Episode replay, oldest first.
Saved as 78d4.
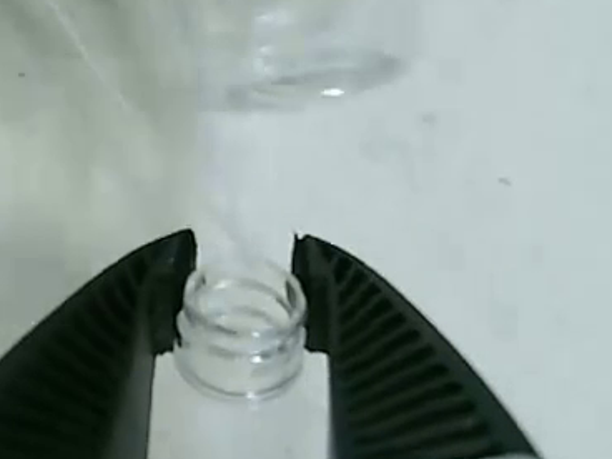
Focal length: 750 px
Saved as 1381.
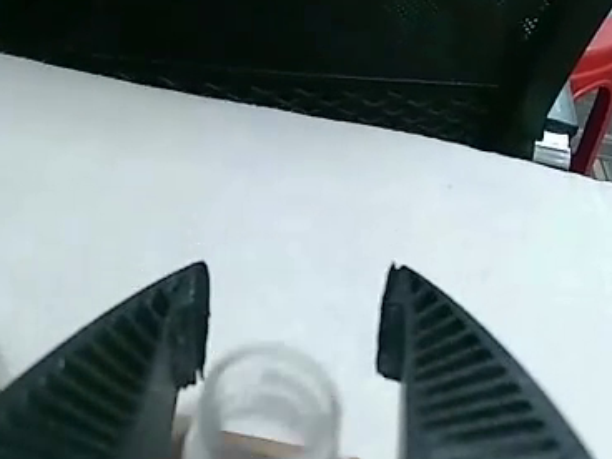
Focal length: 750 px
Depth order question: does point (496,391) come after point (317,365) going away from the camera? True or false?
false

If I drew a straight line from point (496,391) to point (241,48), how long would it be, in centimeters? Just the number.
48.5

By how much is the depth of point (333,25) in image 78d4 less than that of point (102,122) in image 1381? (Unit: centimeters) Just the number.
18.7

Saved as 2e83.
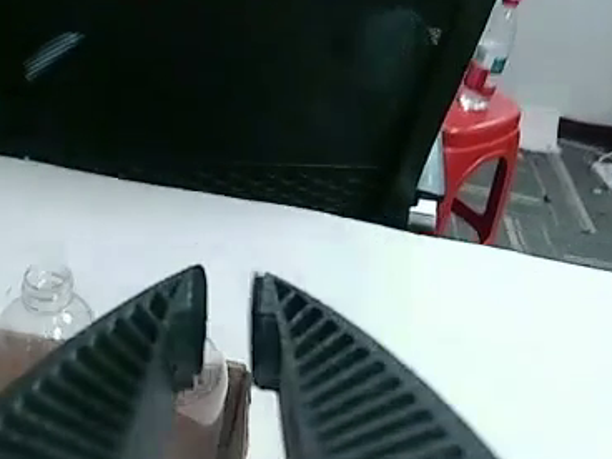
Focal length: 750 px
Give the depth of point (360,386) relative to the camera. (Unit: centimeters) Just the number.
10.4

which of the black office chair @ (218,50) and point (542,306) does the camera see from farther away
black office chair @ (218,50)

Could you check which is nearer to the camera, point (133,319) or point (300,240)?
point (133,319)

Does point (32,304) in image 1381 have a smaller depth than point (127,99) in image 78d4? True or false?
false

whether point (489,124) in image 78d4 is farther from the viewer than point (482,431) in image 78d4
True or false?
true

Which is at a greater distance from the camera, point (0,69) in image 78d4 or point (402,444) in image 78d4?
point (0,69) in image 78d4

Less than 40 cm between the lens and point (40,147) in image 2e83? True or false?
false

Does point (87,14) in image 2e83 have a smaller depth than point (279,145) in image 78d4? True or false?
false

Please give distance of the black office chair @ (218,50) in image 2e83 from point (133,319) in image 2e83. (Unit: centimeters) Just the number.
53.0

